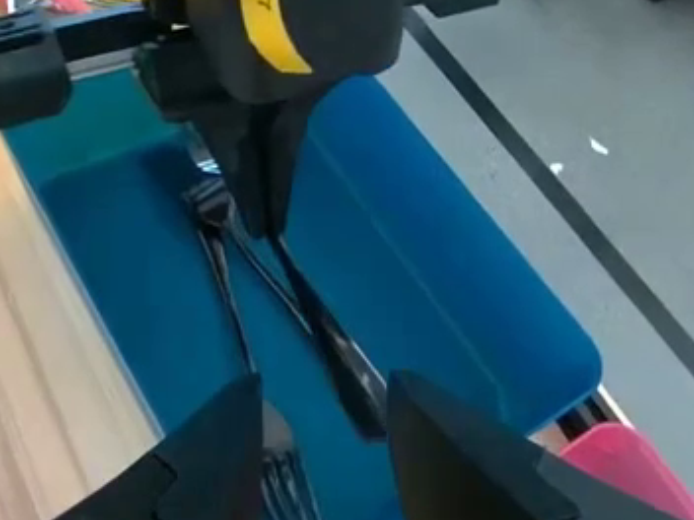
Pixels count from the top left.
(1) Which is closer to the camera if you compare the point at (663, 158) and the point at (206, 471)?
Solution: The nearer one is the point at (206, 471).
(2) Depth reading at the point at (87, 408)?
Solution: The camera is 11.0 inches from the point at (87, 408).
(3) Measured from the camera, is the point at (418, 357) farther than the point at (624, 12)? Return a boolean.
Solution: False
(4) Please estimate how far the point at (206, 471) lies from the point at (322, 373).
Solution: Somewhere around 10.1 inches.
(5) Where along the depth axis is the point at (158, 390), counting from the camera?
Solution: The depth is 11.5 inches.
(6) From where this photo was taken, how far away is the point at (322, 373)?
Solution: Close to 12.6 inches.
